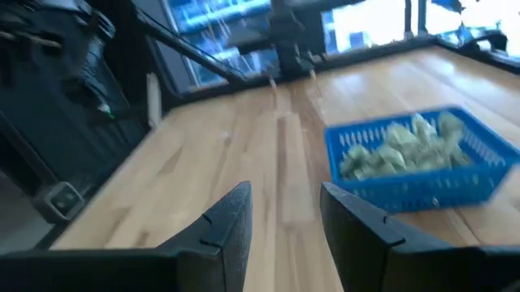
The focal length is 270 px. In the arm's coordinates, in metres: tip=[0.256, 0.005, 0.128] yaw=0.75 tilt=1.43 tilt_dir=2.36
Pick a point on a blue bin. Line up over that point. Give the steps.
Blue bin: pixel (459, 186)
Going straight down, the gripper lands: below the picture
Error right in the picture ≈ 0.136 m
Error up in the picture ≈ 0.100 m
Picture right, in the arm's axes = (cos(yaw), sin(yaw)) = (cos(0.75), sin(0.75)) = (0.732, 0.682)
Picture up, in the arm's axes = (-sin(yaw), cos(yaw)) = (-0.682, 0.732)
Move = error right × picture right + error up × picture up = 0.136 × (0.732, 0.682) + 0.100 × (-0.682, 0.732) = (0.031, 0.166) m
Goal = tip + move = (0.256, 0.005) + (0.031, 0.166) = (0.287, 0.171) m
Distance to move = √(0.031² + 0.166²) = 0.169 m
Lined up before moving (within 0.02 m)? 0.169 ≥ 0.02, so no
